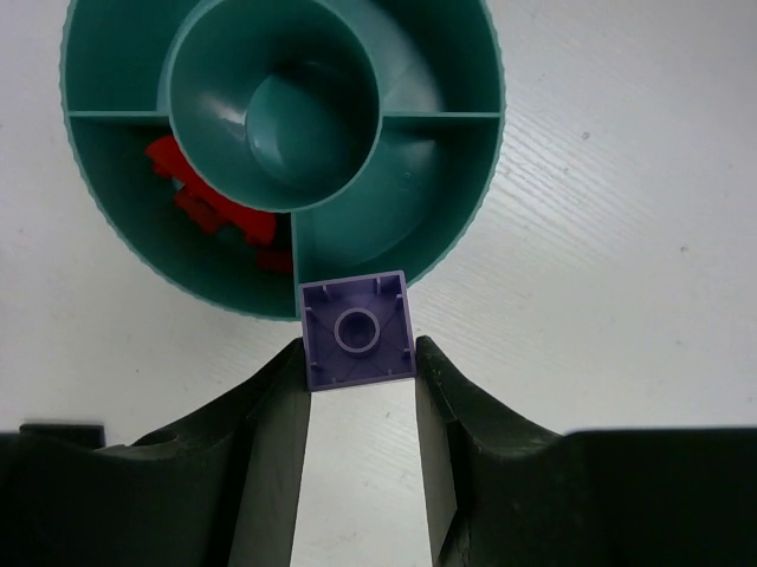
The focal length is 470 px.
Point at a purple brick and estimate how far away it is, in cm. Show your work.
Pixel: (356, 318)
Endpoints: (304, 337), (409, 324)
Span in the image = √((409 − 304)² + (337 − 324)²) = 106 px
True span ≈ 3.3 cm
Distance from the camera = focal length × true span / span in the image = 470 × 3.3 / 106 = 14.6 cm
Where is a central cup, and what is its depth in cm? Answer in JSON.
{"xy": [275, 111], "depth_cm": 22.0}
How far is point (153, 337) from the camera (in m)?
0.273
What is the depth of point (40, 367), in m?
0.274
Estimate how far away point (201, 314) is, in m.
0.271
